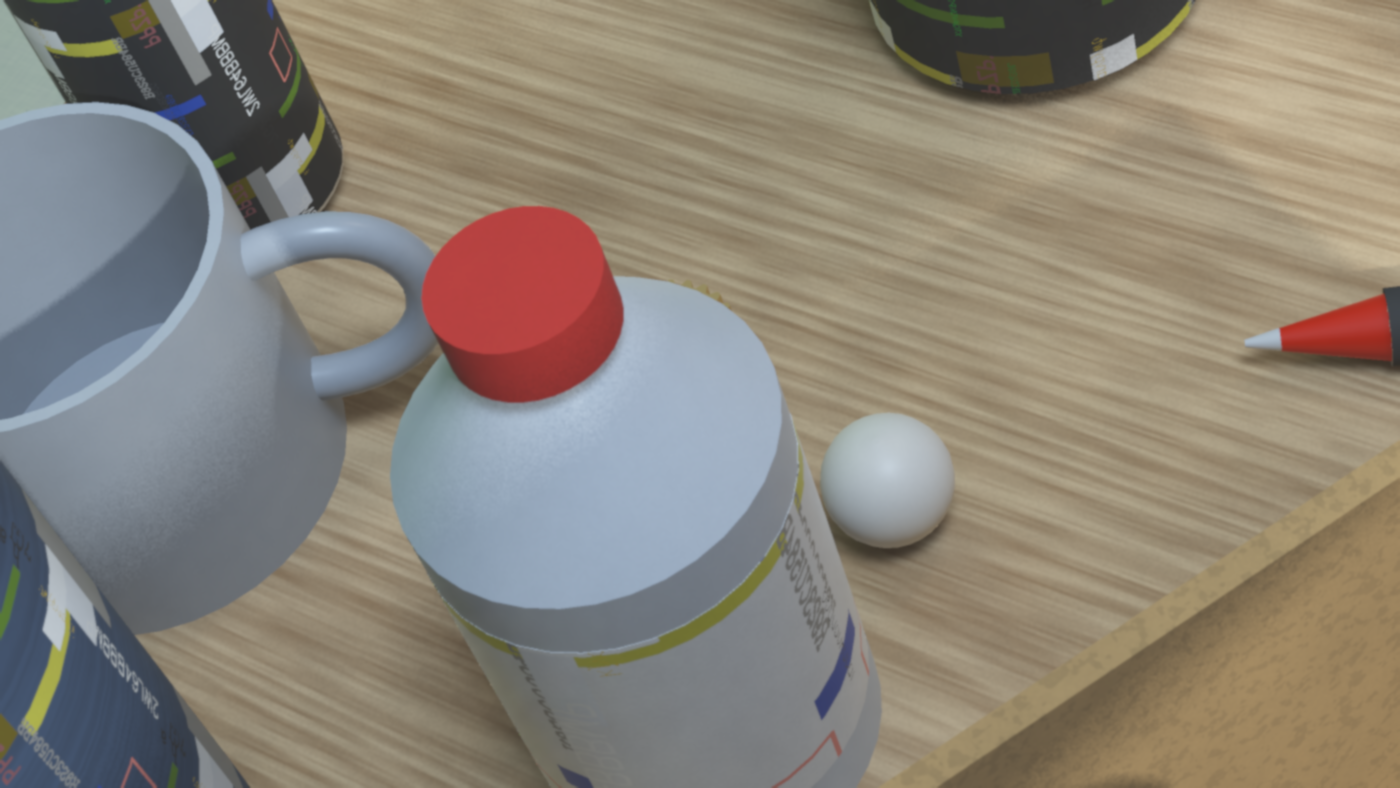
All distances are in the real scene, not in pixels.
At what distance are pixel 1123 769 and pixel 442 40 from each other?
330mm

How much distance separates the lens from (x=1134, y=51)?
59.0 centimetres

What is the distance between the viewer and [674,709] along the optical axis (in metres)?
0.45

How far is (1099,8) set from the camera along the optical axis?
0.57m

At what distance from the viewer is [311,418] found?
0.57 m

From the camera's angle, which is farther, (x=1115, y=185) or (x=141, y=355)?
(x=1115, y=185)

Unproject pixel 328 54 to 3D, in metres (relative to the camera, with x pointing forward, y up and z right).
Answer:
(0.665, 0.087, -0.095)

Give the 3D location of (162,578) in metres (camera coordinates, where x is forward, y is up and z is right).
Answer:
(0.553, -0.039, -0.114)

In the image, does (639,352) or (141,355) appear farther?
(141,355)

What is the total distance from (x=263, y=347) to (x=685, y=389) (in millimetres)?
149

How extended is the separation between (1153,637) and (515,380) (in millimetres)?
107

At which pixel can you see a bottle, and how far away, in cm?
(628, 523), 42.1 cm

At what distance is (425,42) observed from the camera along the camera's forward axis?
659 millimetres

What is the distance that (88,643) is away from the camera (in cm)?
41.4

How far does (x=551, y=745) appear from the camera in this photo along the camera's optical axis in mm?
472

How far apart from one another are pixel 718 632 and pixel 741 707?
0.02m

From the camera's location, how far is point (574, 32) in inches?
25.55

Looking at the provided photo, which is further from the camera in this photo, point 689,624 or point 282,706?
point 282,706
